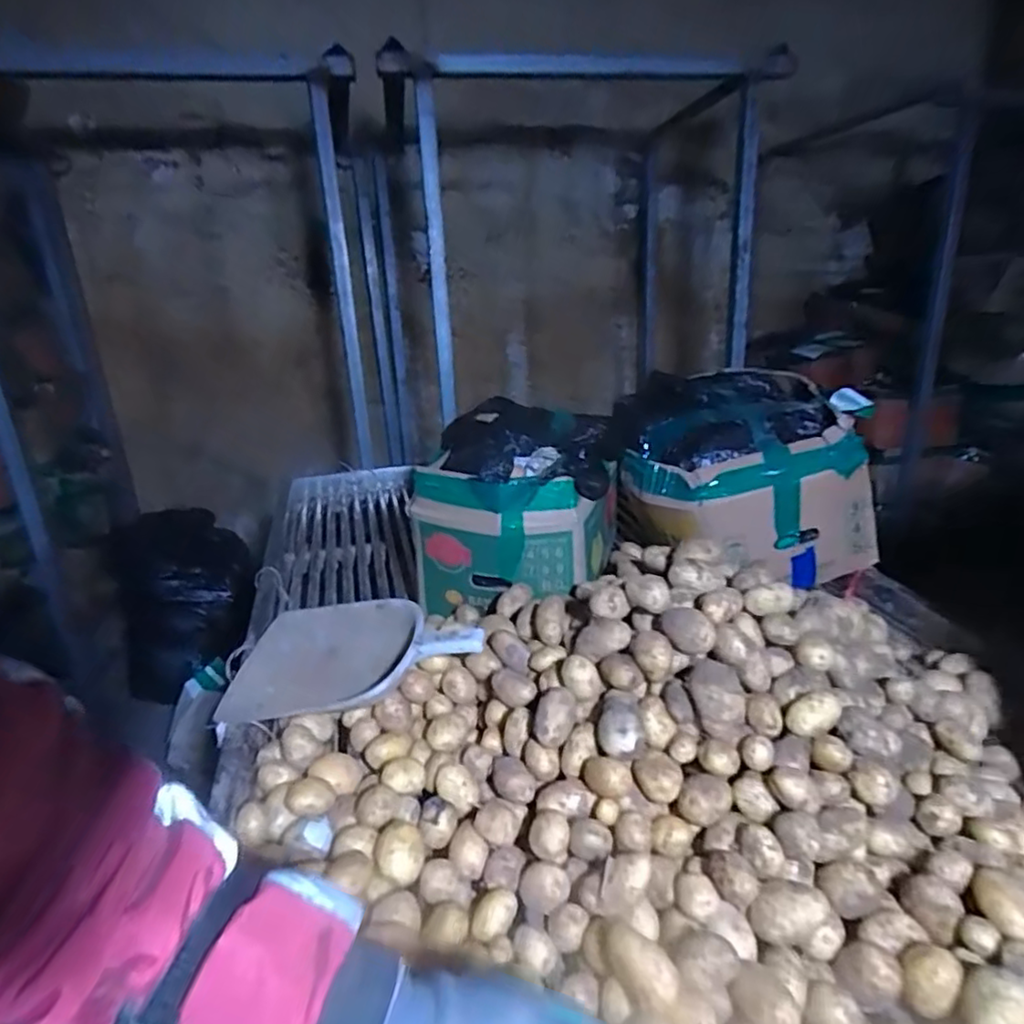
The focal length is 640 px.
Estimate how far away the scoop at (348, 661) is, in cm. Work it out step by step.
Edges: (231, 680), (483, 645)
Actual size ≈ 32.4 cm
Size in the image = sqrt((483 - 231)^2 + (680 - 645)^2) = 254 px
Depth = focal length * actual size / size in the image = 640 * 32.4 / 254 = 81.6 cm
